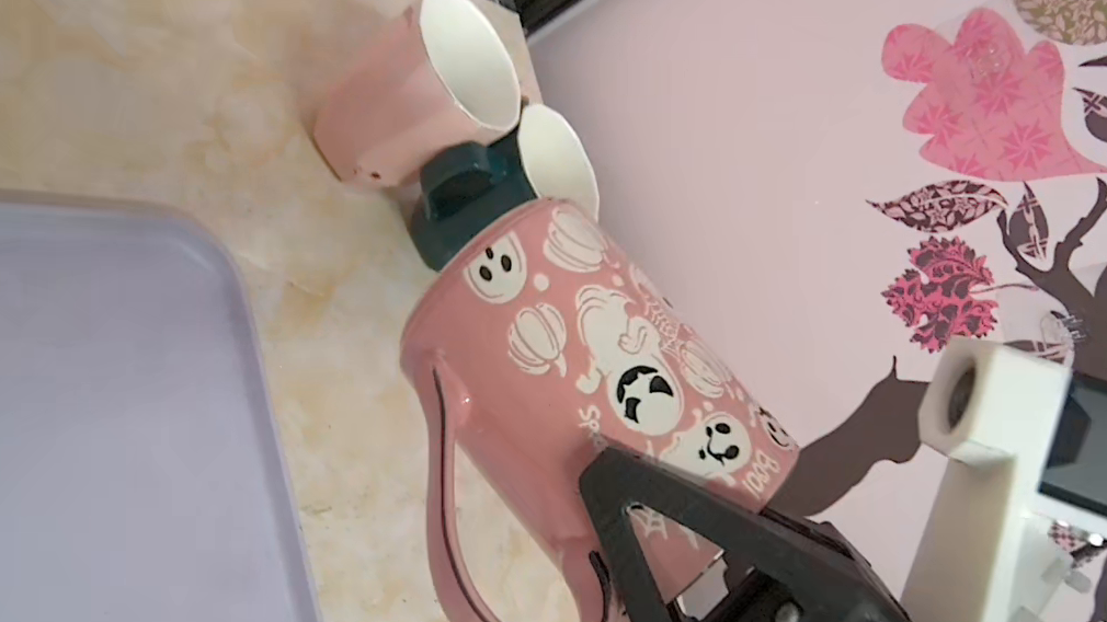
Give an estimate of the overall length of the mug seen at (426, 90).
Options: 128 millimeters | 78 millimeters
128 millimeters
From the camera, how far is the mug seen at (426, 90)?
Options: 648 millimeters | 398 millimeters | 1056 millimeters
398 millimeters
